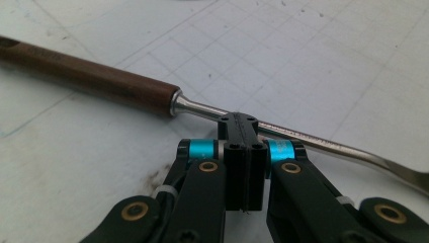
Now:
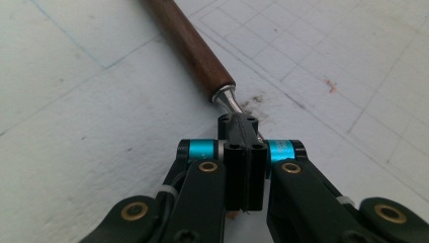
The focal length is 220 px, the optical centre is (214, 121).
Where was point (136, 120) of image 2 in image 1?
[21, 201]
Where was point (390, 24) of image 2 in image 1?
[351, 58]
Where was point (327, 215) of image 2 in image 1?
on the gripper
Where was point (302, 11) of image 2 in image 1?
[245, 50]
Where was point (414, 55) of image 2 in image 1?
[377, 96]
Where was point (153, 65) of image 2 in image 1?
[60, 128]
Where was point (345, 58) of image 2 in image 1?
[289, 105]
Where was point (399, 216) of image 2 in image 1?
on the gripper
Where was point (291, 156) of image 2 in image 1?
on the gripper
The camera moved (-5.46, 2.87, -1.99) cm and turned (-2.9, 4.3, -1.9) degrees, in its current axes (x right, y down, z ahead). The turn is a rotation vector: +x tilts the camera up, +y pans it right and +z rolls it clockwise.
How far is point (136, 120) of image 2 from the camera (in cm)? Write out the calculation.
Same point in image 1: (21, 201)
Lens distortion: small
Corrected for the turn = (21, 201) rotated by (2.9, -4.3, 1.9) degrees = (-9, 187)
Parallax in x = -9 - 136 = -145 px
Pixels from centre = -9 - 214 = -223 px
Depth = (focal length * move right - pixels from centre * move ahead) / parallax = (220 * (-5.46) - (-223) * (-1.99)) / (-145) = (-1201.2 - 443.77) / (-145) = -1644.97 / (-145) = 11.3 cm
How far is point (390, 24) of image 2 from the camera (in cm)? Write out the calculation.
Same point in image 1: (351, 58)
Lens distortion: small
Corrected for the turn = (351, 58) rotated by (2.9, -4.3, 1.9) degrees = (333, 53)
Parallax in x = 333 - 390 = -57 px
Pixels from centre = 333 - 214 = 119 px
Depth = (focal length * move right - pixels from centre * move ahead) / parallax = (220 * (-5.46) - 119 * (-1.99)) / (-57) = (-1201.2 - (-236.81)) / (-57) = -964.39 / (-57) = 16.9 cm
